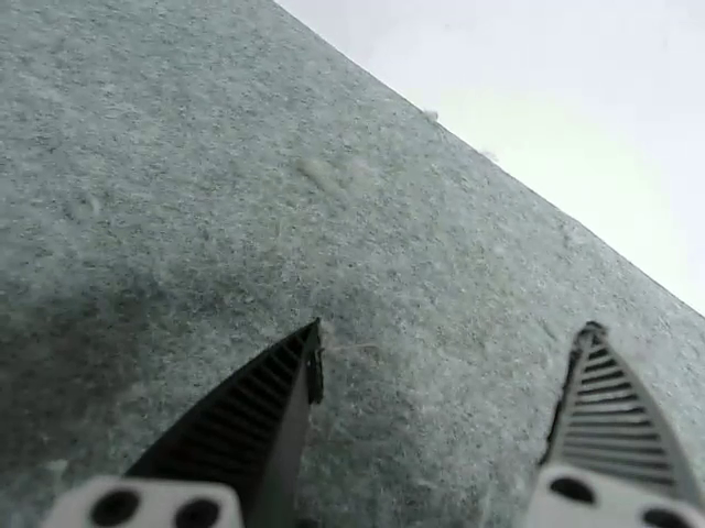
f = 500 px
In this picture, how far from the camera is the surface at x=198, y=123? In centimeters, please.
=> About 28.7 centimeters
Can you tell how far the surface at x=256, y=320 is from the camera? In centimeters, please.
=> About 22.8 centimeters
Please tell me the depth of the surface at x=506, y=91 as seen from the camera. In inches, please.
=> About 16.1 inches
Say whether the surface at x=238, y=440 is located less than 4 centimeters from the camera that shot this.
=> No
